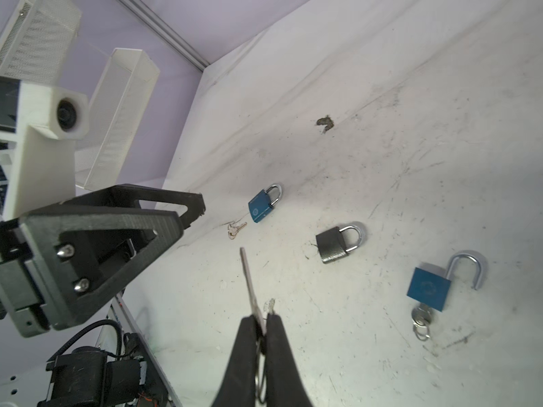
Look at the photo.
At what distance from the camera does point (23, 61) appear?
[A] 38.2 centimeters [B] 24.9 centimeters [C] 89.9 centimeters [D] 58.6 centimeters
[A]
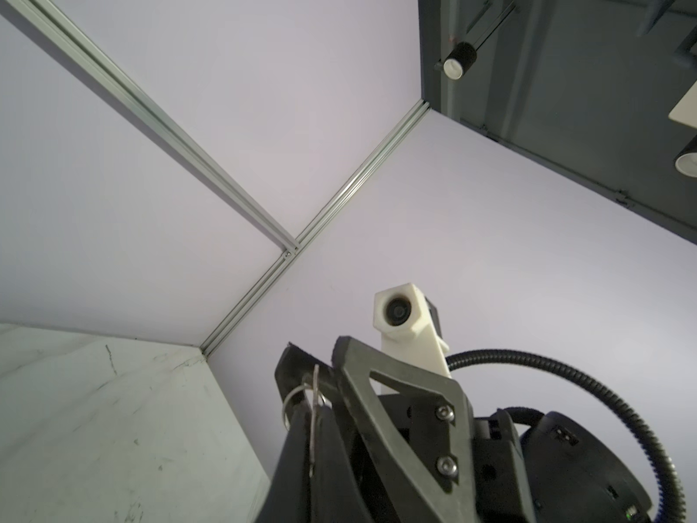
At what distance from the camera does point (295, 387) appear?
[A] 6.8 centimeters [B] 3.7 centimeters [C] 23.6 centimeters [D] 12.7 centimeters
[D]
